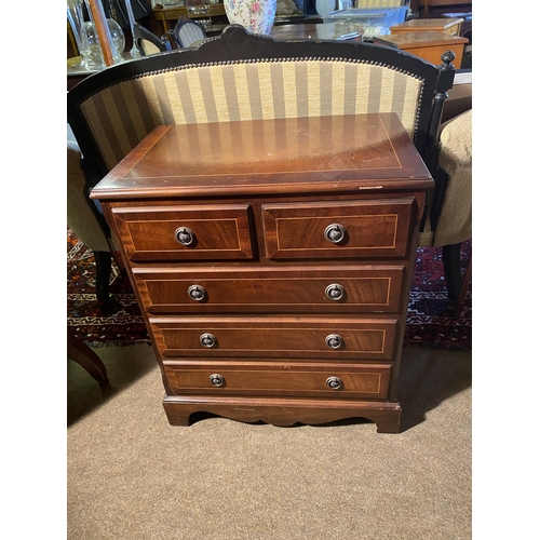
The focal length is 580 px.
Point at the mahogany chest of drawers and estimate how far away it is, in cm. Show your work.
Location: (272, 262)
Edge pixels: (214, 123), (340, 418)
Apparent size = sqrt((340 - 214)**2 + (418 - 123)**2) = 321 px
Real size ~ 76.1 cm
Depth = focal length * real size / apparent size = 580 * 76.1 / 321 = 137.5 cm
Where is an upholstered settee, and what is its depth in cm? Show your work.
Location: (250, 96)
Edge pixels: (68, 119), (450, 77)
Apparent size = sqrt((450 - 68)**2 + (119 - 77)**2) = 384 px
Real size ~ 103.5 cm
Depth = focal length * real size / apparent size = 580 * 103.5 / 384 = 156.3 cm
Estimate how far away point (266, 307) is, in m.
1.43
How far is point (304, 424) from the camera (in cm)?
167.0
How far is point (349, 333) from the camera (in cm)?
144.2
